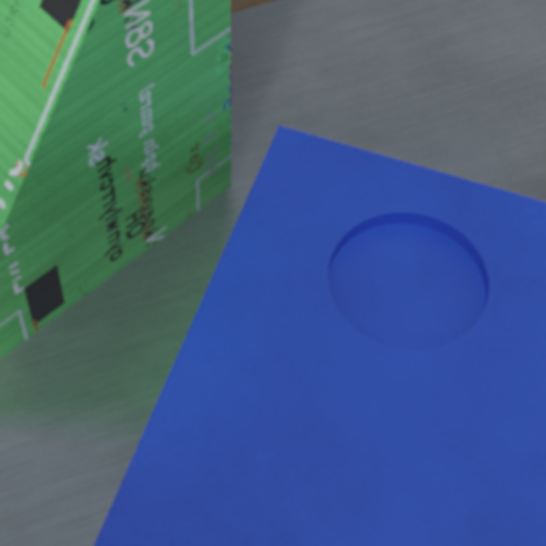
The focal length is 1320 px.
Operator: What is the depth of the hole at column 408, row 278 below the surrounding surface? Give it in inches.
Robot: 0.2
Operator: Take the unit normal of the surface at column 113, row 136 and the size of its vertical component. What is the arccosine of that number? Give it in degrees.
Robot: 90
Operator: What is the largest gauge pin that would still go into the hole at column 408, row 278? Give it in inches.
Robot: 1.7
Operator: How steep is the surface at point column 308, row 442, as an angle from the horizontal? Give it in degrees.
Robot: 0
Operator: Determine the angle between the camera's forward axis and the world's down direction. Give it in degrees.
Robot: 32
